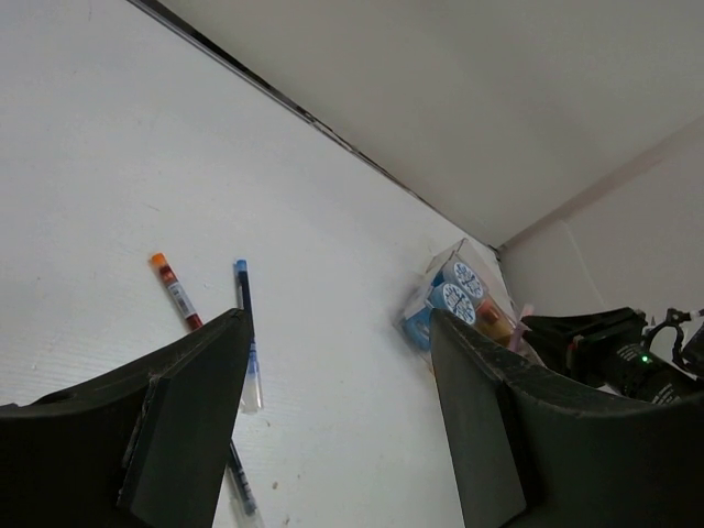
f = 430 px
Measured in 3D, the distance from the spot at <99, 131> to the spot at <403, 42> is 43 cm.
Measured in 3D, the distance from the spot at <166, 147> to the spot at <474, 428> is 42 cm.
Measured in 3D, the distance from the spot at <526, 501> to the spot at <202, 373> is 7 cm.
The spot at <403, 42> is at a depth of 61 cm.
